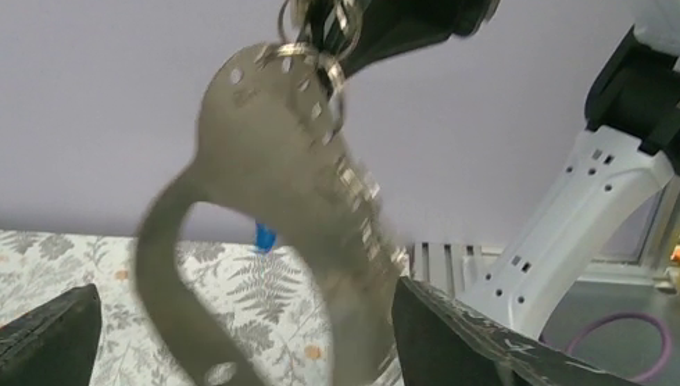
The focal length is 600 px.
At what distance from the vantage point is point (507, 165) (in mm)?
807

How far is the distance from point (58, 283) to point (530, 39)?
2.223 feet

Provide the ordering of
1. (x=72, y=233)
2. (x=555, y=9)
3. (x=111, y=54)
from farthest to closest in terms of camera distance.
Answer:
(x=72, y=233), (x=111, y=54), (x=555, y=9)

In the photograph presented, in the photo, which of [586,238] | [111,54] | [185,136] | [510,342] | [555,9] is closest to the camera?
[510,342]

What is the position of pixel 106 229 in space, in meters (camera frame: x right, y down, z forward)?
(-0.370, 0.058, 0.902)

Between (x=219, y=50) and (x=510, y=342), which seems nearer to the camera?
(x=510, y=342)

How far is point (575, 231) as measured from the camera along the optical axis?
0.496m

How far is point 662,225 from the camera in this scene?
0.796 m

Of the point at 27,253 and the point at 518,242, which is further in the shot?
the point at 27,253

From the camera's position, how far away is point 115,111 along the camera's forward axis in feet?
2.595

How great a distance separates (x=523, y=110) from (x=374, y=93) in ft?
0.592

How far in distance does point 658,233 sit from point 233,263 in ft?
1.789

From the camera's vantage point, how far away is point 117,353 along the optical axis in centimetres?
67.8

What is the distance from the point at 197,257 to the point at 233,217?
0.257 ft

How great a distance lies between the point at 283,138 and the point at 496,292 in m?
0.393

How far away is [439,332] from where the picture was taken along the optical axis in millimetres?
116

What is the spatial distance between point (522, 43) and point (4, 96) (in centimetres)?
68.0

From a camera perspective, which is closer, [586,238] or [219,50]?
[586,238]

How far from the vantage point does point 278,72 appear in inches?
6.28

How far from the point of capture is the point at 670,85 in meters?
0.484

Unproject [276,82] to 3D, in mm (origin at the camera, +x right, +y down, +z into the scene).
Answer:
(-17, -29, 159)

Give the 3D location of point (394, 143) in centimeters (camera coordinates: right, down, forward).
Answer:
(6.8, -6.3, 79.7)

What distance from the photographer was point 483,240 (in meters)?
0.870
